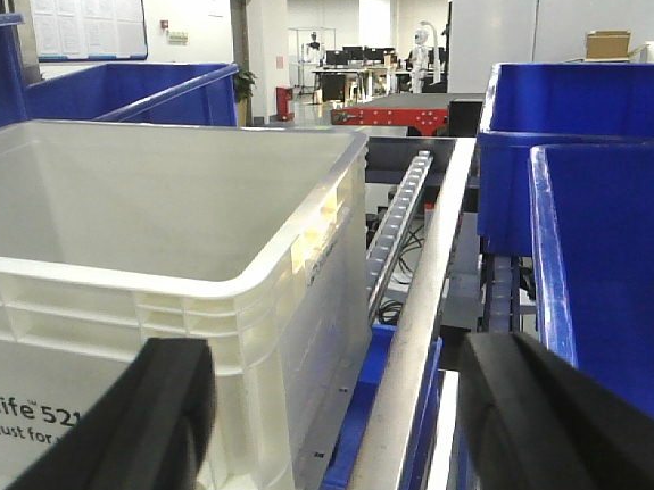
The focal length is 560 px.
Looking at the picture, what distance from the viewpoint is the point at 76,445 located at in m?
0.083

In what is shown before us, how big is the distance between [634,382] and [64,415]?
0.488 metres

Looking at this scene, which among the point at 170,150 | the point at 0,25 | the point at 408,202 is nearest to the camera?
the point at 170,150

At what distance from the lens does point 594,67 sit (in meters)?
0.984

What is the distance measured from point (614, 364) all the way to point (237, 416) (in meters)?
0.416

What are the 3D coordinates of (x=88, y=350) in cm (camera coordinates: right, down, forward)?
(-13.1, 5.8, 31.5)

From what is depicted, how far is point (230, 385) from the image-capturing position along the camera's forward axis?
302 mm

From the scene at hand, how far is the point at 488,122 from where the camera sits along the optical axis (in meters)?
0.733

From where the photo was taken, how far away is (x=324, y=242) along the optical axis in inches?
15.87

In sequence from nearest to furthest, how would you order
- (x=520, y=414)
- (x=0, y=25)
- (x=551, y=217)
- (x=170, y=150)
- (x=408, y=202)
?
(x=520, y=414)
(x=551, y=217)
(x=170, y=150)
(x=0, y=25)
(x=408, y=202)

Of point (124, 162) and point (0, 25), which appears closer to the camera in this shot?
point (124, 162)

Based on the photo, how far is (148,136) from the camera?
23.47 inches

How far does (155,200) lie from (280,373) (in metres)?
0.357

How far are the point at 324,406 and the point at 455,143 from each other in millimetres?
799

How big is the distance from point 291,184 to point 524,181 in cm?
32.3

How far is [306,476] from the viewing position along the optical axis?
436mm

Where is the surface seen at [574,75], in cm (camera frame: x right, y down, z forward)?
(43.1, -29.5, 96.7)

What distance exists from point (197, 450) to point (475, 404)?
0.168 feet

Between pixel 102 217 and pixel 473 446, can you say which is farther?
pixel 102 217

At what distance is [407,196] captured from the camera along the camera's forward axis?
0.982 m

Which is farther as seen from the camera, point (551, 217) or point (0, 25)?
point (0, 25)

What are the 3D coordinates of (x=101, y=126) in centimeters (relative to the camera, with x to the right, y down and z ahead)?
(-24.2, -12.7, 60.6)

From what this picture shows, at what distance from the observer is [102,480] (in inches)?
3.00
